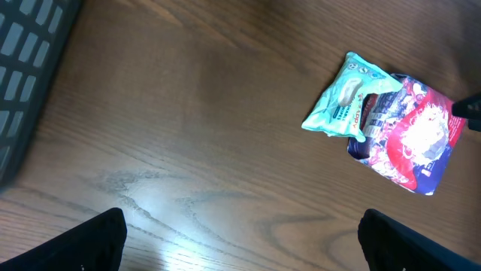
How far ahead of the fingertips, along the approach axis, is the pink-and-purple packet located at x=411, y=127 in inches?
8.4 in
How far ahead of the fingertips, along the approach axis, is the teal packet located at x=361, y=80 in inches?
9.7 in
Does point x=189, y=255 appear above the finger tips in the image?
no
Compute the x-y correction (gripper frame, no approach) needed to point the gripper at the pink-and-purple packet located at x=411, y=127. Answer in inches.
right 8.5 in and down 2.1 in
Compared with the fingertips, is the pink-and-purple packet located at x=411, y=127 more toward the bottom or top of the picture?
top
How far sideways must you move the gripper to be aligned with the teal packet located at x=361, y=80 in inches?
right 6.2 in
